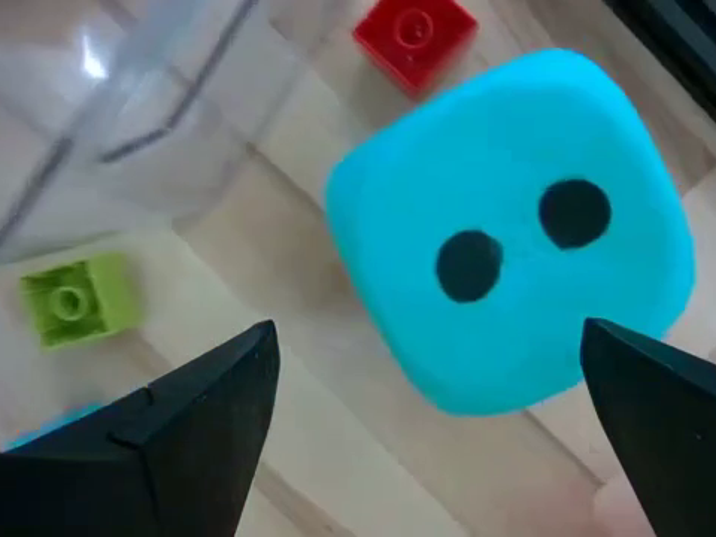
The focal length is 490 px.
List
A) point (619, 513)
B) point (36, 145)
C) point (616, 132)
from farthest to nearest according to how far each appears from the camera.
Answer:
1. point (36, 145)
2. point (619, 513)
3. point (616, 132)

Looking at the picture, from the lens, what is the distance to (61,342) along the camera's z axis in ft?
0.65

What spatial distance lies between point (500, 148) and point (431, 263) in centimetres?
3.1

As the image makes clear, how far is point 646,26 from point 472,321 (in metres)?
0.14

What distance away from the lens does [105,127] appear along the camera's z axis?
21.1cm

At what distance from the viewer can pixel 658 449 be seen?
3.05 inches

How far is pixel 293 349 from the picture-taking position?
8.21 inches

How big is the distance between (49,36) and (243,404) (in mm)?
204

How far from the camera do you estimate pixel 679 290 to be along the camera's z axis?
0.363 feet

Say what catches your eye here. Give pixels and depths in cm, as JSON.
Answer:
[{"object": "teal die", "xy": [518, 224], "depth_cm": 11.3}, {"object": "red block", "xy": [415, 35], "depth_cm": 16.7}, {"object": "green block", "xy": [76, 296], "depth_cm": 20.1}]

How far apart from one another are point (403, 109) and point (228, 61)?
0.07m

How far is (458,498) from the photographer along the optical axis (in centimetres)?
20.4

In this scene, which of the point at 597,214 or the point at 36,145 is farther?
the point at 36,145

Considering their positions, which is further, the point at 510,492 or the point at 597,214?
the point at 510,492

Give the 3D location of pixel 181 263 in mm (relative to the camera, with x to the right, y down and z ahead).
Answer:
(-75, -2, 212)

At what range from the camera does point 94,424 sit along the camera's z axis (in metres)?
0.07

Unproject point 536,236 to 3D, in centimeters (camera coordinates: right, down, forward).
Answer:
(4.3, -0.8, 11.2)

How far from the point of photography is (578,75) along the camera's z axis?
10.8 centimetres
